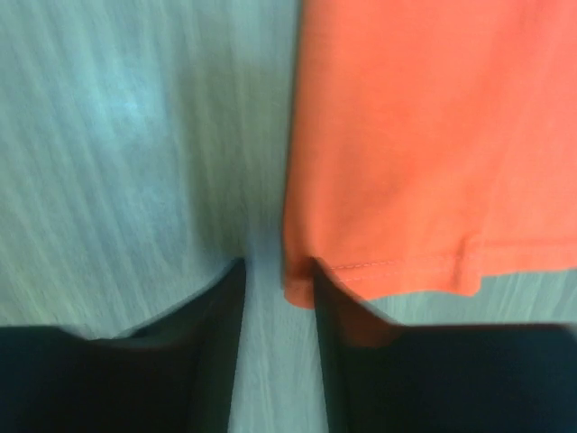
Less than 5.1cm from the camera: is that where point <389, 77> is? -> Nope.
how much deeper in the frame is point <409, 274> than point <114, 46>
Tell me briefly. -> By about 6.7cm.
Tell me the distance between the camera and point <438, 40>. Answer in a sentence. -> Point <438, 40> sits about 12.1cm away.
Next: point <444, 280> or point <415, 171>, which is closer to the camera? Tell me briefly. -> Point <415, 171>.
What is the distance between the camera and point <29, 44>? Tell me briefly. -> 10.2cm from the camera.
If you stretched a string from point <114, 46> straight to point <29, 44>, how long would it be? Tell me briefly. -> ~2.3cm
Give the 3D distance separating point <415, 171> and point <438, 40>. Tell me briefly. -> Somewhere around 4.8cm.
